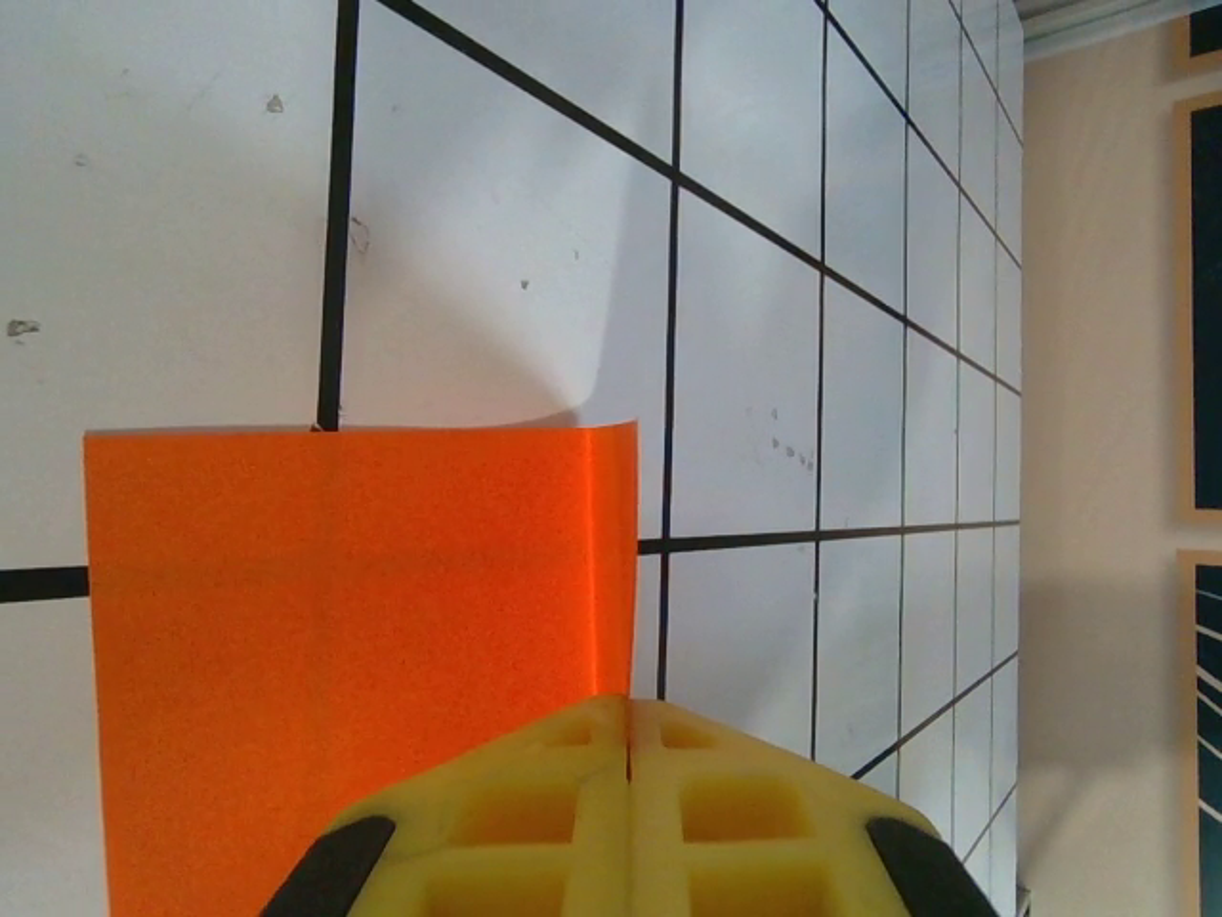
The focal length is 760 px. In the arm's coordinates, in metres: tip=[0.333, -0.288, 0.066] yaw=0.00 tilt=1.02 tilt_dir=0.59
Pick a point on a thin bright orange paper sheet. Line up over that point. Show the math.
Thin bright orange paper sheet: at (333, 610)
Where the gripper would land: (362, 675)
Offset right in the picture ≈ -0.006 m
Offset up in the picture ≈ 0.011 m
Picture right, in the arm's axes = (cos(yaw), sin(yaw)) = (cos(0.00), sin(0.00)) = (1.000, 0.000)
Picture up, in the arm's axes = (-sin(yaw), cos(yaw)) = (0.000, 1.000)
Move = offset right · picture right + offset up · picture up = -0.006 · (1.000, 0.000) + 0.011 · (0.000, 1.000) = (-0.006, 0.011) m
Goal = tip + move = (0.333, -0.288) + (-0.006, 0.011) = (0.327, -0.277) m
Length of the move = √((-0.006)² + 0.011²) = 0.013 m
Lined up before moving (within 0.02 m)? 0.013 < 0.02, so yes
